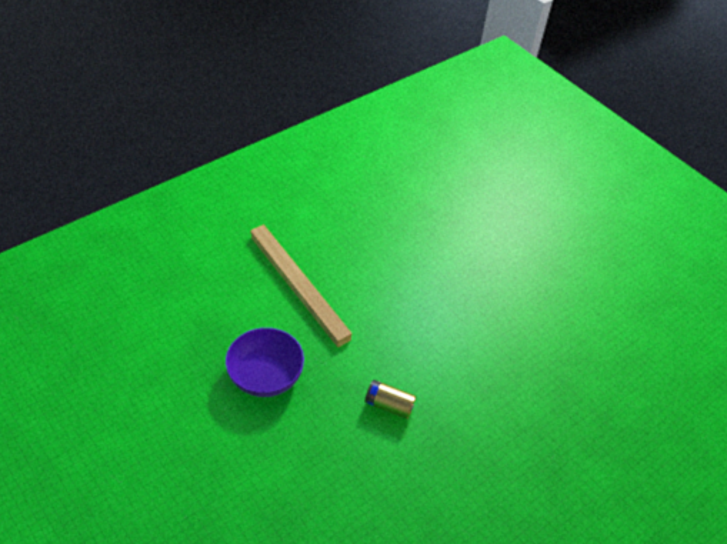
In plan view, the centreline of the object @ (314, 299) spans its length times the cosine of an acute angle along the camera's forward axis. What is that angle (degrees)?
about 38 deg
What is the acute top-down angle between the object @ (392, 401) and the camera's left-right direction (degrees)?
about 23 deg
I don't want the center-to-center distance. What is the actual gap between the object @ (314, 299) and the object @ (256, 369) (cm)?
about 5.7 cm
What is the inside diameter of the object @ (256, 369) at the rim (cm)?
about 10.0 cm
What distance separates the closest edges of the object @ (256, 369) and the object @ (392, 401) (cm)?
about 9.1 cm
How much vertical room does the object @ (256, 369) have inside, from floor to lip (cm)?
about 2.8 cm
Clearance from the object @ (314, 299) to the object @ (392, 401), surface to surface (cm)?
about 8.2 cm
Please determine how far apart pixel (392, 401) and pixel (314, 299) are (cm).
about 20.6 cm
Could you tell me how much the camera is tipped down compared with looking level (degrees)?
about 49 deg
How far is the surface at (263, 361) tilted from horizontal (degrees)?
about 0 deg
